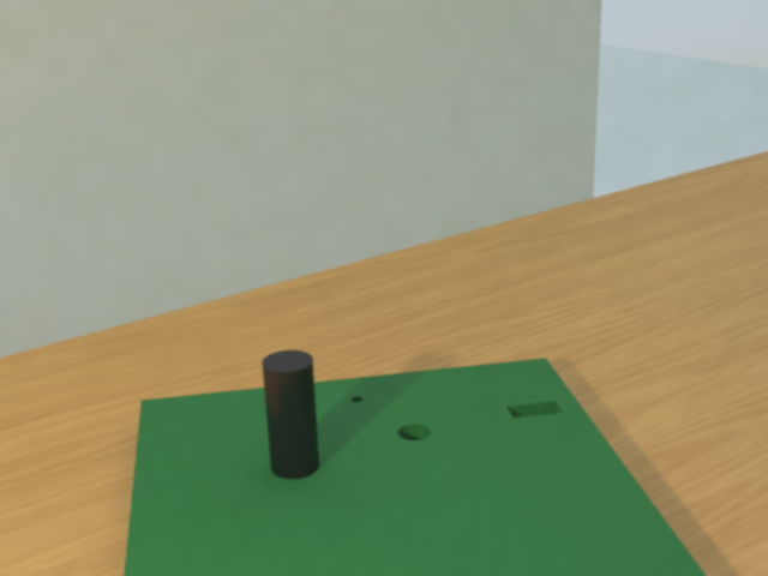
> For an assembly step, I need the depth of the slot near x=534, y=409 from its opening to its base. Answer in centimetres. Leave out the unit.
0.5
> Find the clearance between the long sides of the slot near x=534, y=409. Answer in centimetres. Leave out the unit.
1.0
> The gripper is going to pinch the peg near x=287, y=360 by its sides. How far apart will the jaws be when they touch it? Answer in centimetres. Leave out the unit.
1.8
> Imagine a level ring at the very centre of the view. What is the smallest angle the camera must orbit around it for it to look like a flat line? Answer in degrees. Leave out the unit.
22
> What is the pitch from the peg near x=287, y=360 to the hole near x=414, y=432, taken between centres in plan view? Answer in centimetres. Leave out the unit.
5.1
